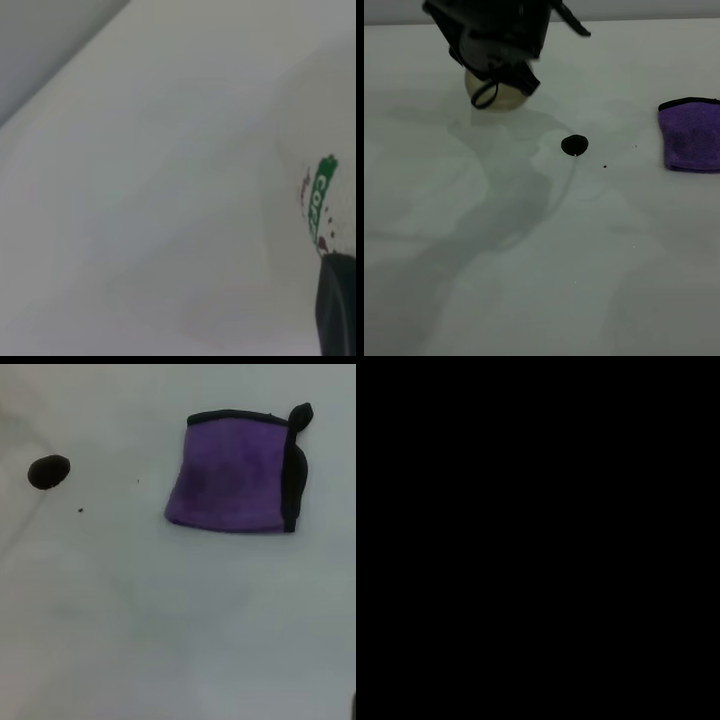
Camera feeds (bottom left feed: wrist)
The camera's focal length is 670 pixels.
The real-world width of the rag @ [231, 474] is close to 0.110 m.
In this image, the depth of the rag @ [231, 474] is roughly 0.588 m.
